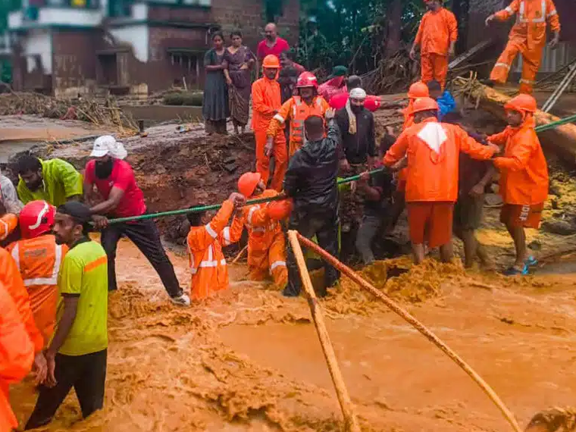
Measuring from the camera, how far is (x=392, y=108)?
1044 centimetres

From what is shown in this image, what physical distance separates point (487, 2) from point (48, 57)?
40.0 ft

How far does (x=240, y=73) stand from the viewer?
32.8 feet

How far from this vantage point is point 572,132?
26.8 ft

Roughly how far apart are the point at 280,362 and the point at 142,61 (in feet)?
57.1

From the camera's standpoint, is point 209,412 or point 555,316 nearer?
point 209,412

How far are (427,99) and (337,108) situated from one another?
151cm

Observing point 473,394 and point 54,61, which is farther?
point 54,61

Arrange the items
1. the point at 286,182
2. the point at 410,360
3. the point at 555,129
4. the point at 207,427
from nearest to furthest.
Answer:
1. the point at 207,427
2. the point at 410,360
3. the point at 286,182
4. the point at 555,129

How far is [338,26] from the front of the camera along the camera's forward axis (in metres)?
18.8

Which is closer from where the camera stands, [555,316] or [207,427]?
[207,427]

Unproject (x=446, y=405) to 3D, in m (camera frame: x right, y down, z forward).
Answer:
(0.94, 1.13, 4.12)

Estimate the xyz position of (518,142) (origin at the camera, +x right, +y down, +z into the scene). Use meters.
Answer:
(2.13, -0.68, 6.48)

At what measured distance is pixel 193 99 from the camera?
16602mm

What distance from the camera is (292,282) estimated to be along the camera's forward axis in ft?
21.3

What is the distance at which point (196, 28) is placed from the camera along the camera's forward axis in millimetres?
21578

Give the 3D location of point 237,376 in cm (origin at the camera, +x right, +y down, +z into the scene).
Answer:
(-36, 113, 477)

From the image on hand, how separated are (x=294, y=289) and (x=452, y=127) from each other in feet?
7.02

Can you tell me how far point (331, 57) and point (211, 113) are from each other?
898 cm

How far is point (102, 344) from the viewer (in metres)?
3.89

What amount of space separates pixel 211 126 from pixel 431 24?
353 centimetres

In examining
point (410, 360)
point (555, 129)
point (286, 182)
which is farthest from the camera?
point (555, 129)

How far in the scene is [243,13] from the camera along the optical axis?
21.8 meters
